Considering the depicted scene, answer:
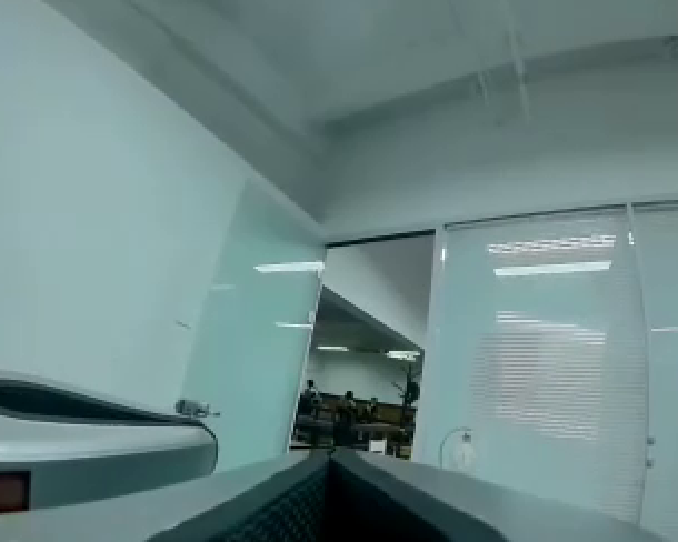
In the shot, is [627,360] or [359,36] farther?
[359,36]

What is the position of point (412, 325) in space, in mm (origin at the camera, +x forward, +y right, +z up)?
(4006, 895, -660)

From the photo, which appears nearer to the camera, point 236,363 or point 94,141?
point 94,141

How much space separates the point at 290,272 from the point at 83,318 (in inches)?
50.33

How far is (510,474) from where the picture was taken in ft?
4.208

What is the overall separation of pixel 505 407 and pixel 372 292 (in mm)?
1959

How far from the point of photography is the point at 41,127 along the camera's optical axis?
1012 mm

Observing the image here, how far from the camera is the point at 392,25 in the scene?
1.872 m

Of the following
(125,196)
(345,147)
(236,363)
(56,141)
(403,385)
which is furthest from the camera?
(403,385)

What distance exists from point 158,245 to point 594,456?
2157 mm

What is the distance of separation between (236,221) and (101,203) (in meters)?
0.747

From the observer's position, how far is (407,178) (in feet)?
7.737

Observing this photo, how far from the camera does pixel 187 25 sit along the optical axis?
1780 mm

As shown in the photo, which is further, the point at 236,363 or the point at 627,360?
the point at 236,363

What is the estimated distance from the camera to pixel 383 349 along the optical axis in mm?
3964

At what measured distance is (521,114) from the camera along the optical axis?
6.625ft

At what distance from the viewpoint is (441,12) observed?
172.2 centimetres

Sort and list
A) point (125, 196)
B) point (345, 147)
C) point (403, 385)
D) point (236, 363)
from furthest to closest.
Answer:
1. point (403, 385)
2. point (345, 147)
3. point (236, 363)
4. point (125, 196)

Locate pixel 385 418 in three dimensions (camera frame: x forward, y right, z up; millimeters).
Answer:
(3723, 556, -1734)

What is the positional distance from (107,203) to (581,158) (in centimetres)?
245.9

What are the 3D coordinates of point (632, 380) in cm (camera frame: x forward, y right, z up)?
(114.6, 126.9, -46.2)

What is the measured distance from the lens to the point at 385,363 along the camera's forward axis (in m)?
3.992

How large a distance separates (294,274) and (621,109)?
7.711 feet
